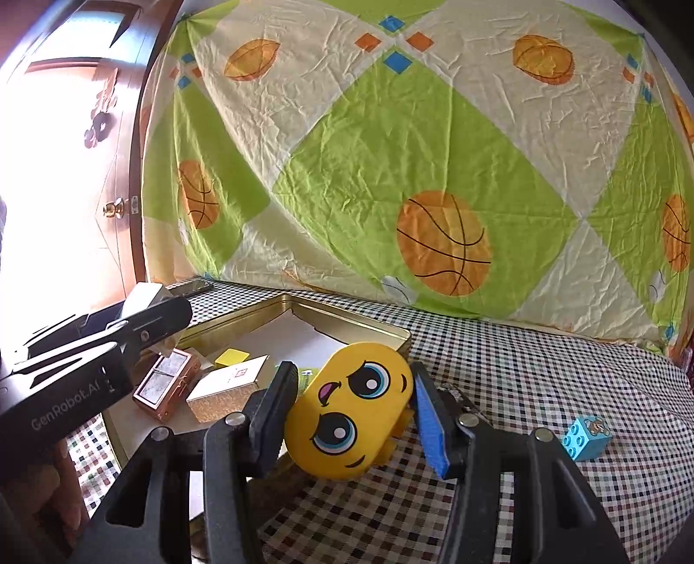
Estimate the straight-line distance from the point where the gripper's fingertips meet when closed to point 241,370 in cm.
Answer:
11.6

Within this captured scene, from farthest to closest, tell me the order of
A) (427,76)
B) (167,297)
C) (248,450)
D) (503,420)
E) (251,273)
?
(251,273)
(427,76)
(503,420)
(167,297)
(248,450)

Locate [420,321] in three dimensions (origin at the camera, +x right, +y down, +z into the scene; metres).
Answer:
(0.113, 0.037, 0.419)

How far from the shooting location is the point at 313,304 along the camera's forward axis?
0.357 metres

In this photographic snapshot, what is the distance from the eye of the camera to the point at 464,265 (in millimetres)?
380

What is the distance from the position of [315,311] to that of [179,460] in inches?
11.84

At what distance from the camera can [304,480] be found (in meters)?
0.150

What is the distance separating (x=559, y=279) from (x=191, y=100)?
843mm

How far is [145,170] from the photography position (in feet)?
1.571

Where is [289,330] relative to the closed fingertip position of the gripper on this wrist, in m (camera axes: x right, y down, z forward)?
(-0.082, 0.006, 0.221)

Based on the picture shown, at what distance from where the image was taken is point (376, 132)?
0.352 metres

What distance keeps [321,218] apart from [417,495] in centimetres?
41.1

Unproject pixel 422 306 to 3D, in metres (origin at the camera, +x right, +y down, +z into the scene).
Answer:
(0.124, 0.014, 0.447)

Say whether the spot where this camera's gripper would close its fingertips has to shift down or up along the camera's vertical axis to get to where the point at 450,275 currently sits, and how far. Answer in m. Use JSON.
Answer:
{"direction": "up", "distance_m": 0.072}

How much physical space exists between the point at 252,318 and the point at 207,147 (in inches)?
16.28

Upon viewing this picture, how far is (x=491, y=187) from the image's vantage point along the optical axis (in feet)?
1.083

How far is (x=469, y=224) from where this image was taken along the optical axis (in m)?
0.359

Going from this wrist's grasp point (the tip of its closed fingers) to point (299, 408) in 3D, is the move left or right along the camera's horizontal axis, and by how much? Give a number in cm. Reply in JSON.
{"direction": "left", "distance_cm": 2.1}

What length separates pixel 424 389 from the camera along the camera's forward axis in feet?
0.310

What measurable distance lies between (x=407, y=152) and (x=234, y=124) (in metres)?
0.343

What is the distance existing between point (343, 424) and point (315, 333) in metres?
0.266

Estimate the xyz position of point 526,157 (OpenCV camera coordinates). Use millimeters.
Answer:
(268, -214, 296)

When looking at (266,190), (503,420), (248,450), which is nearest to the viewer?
(248,450)

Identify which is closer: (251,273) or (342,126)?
(342,126)

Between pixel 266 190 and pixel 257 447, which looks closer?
pixel 257 447

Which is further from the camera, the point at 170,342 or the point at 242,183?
the point at 242,183

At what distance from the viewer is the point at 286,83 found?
35.6 cm
